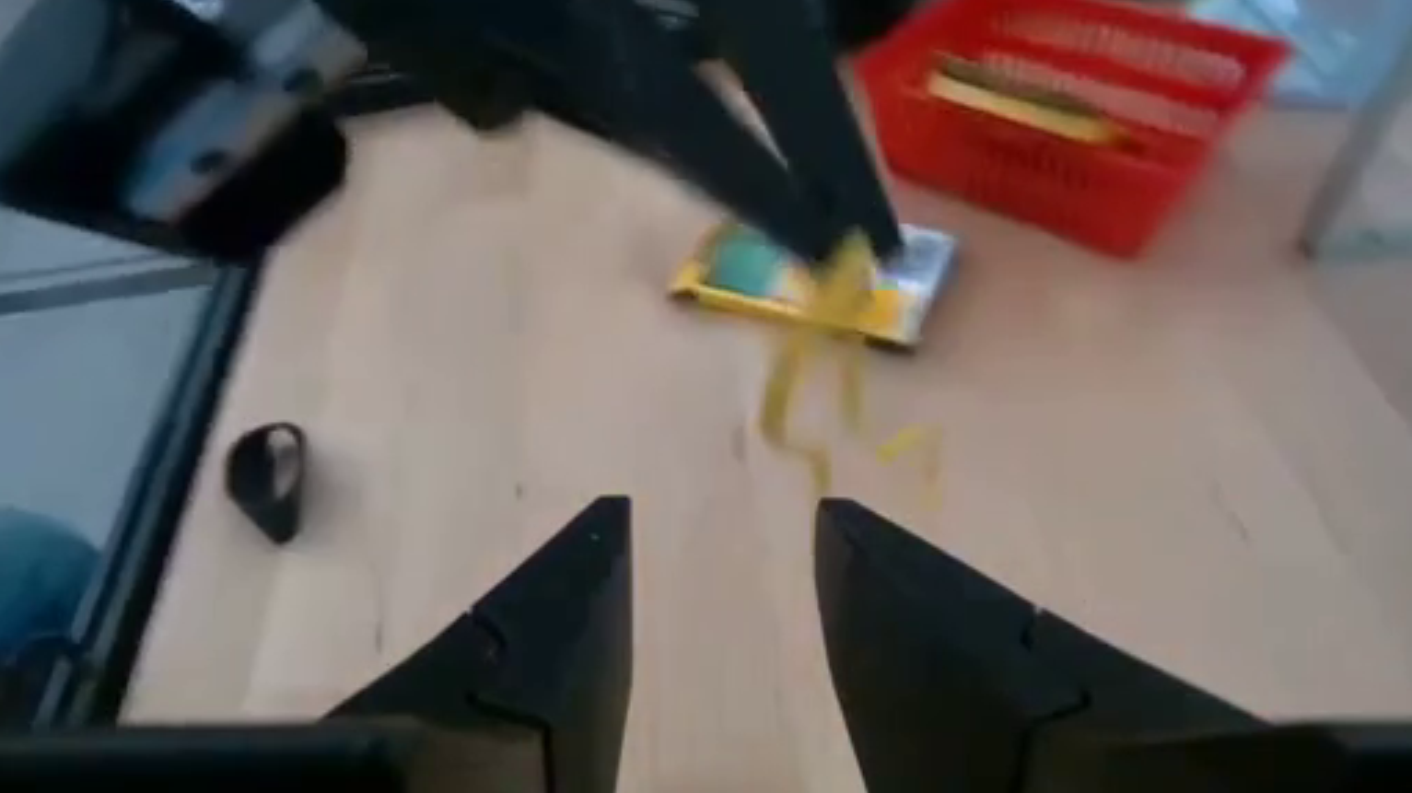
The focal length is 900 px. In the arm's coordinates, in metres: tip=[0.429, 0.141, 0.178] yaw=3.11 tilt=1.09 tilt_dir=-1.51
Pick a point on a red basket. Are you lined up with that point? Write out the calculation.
Red basket: at (1172, 73)
Going straight down, the gripper lands: below the picture
Error right in the picture ≈ 0.208 m
Error up in the picture ≈ 0.327 m
Picture right, in the arm's axes = (cos(yaw), sin(yaw)) = (cos(3.11), sin(3.11)) = (-1.000, 0.032)
Picture up, in the arm's axes = (-sin(yaw), cos(yaw)) = (-0.032, -1.000)
Move = error right × picture right + error up × picture up = 0.208 × (-1.000, 0.032) + 0.327 × (-0.032, -1.000) = (-0.218, -0.320) m
New position = tip + move = (0.429, 0.141) + (-0.218, -0.320) = (0.211, -0.179) m
Length of the move = √((-0.218)² + (-0.320)²) = 0.387 m
Lined up (within 0.02 m)? 0.387 ≥ 0.02, so no
